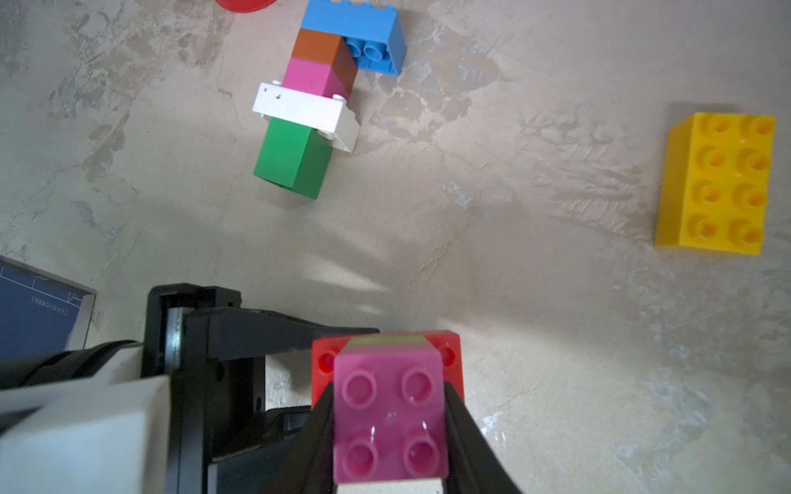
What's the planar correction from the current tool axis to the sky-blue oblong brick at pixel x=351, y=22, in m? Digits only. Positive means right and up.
-0.027, 0.127
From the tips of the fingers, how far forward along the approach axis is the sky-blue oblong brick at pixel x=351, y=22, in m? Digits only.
0.154
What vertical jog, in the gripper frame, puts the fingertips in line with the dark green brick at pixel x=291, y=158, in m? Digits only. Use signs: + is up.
0.054
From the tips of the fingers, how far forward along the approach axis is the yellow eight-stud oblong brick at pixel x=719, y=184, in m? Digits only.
0.073
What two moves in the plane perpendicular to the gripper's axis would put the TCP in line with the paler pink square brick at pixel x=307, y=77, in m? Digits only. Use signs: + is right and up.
-0.056, 0.098
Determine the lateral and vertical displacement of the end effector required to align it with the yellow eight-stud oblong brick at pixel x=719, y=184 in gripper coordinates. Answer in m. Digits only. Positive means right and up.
0.160, 0.052
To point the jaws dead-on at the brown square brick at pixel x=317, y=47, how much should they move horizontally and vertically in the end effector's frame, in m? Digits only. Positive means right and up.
-0.050, 0.114
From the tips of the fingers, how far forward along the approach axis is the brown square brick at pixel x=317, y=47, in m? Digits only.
0.153
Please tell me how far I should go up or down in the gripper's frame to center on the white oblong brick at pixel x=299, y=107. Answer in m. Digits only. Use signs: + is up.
0.081
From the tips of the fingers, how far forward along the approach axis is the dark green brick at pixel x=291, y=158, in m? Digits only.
0.121
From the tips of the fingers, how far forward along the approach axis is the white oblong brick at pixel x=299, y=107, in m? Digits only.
0.136
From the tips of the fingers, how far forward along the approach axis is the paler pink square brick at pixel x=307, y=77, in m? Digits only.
0.145
